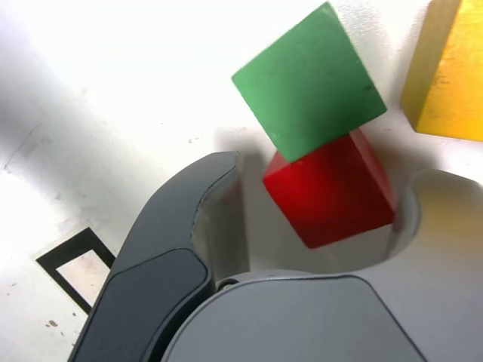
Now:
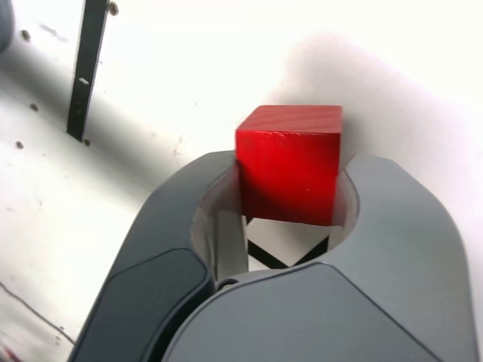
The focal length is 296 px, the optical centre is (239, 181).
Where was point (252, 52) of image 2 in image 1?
[79, 128]
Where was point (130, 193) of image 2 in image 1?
out of view
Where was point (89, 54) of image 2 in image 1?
out of view
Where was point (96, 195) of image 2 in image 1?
out of view
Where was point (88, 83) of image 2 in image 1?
out of view
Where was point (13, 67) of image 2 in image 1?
out of view
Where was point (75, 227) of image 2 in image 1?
out of view
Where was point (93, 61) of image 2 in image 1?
out of view
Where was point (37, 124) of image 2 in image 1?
out of view
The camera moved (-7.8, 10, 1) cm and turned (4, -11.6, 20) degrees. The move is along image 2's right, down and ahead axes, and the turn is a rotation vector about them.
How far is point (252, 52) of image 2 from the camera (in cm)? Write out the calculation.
Match in image 1: (79, 128)
Lens distortion: small
Without the rotation = (79, 128) rotated by (-4, 11.6, -20) degrees = (145, 195)
Parallax in y = 195 − 52 = 143 px
Pixels from centre = 195 − 181 = 14 px
Depth = (focal length × move down − pixels from centre × move ahead) ÷ parallax = (296 × 10 − 14 × 1) ÷ 143 = (2960 − 14) ÷ 143 = 2946 ÷ 143 = 20.6 cm
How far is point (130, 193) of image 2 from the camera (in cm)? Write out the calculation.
Match in image 1: out of view, so can't triangulate
Depth by eye ≈ 31.7 cm
